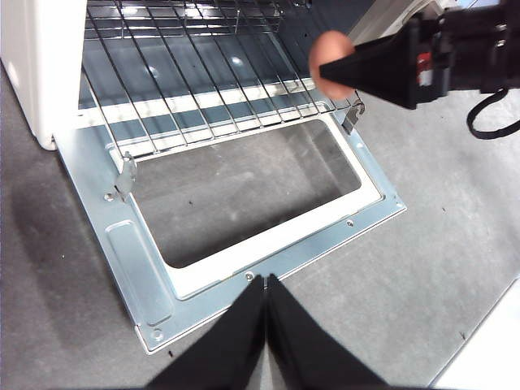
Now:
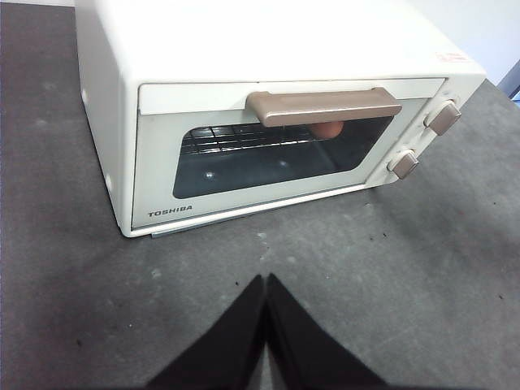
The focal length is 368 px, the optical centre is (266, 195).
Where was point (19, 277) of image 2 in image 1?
out of view
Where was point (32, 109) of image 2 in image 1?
out of view
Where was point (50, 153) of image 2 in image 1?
out of view
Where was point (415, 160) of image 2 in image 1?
hidden
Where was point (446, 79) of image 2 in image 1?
out of view
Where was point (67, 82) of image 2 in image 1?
out of view
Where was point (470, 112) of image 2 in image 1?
hidden
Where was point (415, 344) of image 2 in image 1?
[370, 257]
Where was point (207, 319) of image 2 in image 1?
[159, 244]
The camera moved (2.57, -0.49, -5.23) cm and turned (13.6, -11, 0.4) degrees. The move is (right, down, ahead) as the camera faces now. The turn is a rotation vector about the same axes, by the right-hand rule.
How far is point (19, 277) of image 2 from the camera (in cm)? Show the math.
Match in image 1: out of view, so can't triangulate
Depth ≈ 31.7 cm
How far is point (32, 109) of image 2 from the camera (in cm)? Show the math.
Match in image 1: out of view, so can't triangulate
Depth ≈ 43.8 cm
